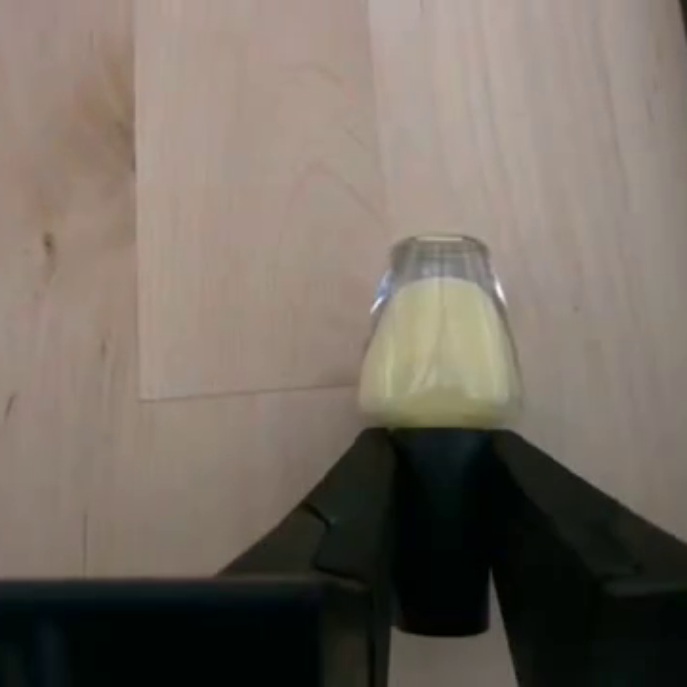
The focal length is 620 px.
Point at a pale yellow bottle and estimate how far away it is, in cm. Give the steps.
Position in the image: (439, 365)
Opposite edges: (439, 425), (443, 235)
Apparent size = sqrt((443 - 439)**2 + (425 - 235)**2) = 190 px
Physical size ~ 2.8 cm
Distance = focal length * physical size / apparent size = 620 * 2.8 / 190 = 9.1 cm
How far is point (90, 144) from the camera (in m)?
0.089
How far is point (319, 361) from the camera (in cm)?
8.7
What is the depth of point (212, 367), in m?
0.087
